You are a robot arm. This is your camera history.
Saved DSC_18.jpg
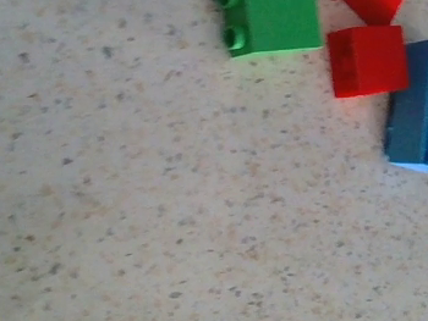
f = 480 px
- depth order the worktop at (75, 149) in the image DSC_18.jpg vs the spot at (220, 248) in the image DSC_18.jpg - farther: The spot at (220, 248) in the image DSC_18.jpg
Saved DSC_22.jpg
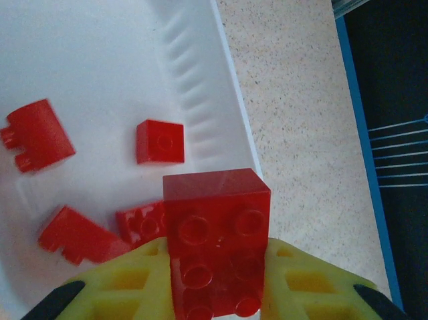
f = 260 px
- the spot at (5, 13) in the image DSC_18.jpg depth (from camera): 0.14 m
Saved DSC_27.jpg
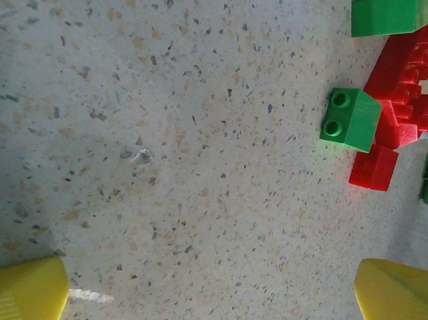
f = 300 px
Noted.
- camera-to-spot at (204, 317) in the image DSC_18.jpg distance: 0.19 m
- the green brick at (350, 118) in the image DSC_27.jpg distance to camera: 0.16 m
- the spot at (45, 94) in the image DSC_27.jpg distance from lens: 0.08 m
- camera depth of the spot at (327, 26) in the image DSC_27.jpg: 0.16 m
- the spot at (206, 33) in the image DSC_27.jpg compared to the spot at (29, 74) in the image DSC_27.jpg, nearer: The spot at (29, 74) in the image DSC_27.jpg
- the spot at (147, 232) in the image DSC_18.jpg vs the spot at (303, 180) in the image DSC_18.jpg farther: The spot at (303, 180) in the image DSC_18.jpg
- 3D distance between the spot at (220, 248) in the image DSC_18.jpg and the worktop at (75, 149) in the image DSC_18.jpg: 0.07 m
